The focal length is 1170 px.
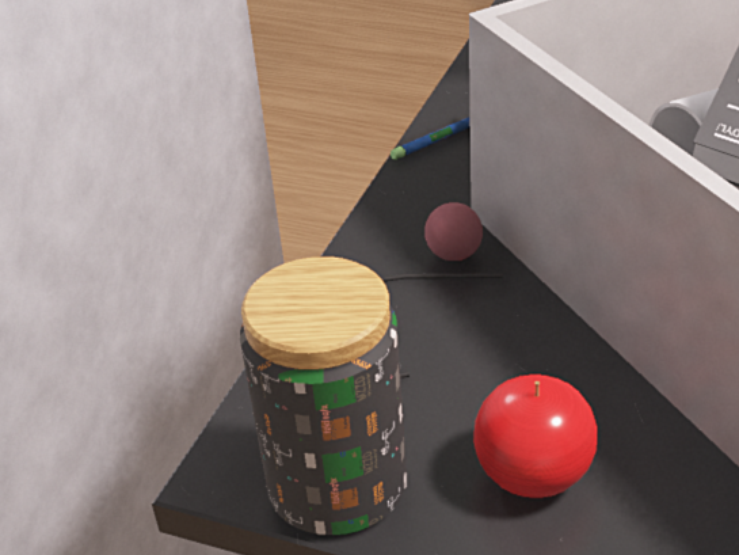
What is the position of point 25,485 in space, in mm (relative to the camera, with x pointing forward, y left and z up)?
(1129, 326, -197)

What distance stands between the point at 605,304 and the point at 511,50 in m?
0.179

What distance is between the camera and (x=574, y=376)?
0.763 m

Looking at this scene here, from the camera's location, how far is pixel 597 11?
0.841m

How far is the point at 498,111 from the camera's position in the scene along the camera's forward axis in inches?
32.03

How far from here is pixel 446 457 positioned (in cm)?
71.6

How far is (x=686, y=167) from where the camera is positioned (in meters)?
0.645

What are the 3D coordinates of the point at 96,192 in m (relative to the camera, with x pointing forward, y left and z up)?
(1.149, 0.263, 0.082)

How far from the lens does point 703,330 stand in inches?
26.71

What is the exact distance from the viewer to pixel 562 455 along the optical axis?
2.121 feet

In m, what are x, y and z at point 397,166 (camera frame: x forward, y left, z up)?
(0.968, -0.024, 0.092)

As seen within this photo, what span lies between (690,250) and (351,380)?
0.216 m

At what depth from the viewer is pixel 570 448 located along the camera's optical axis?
64.8 cm

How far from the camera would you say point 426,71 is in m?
2.804
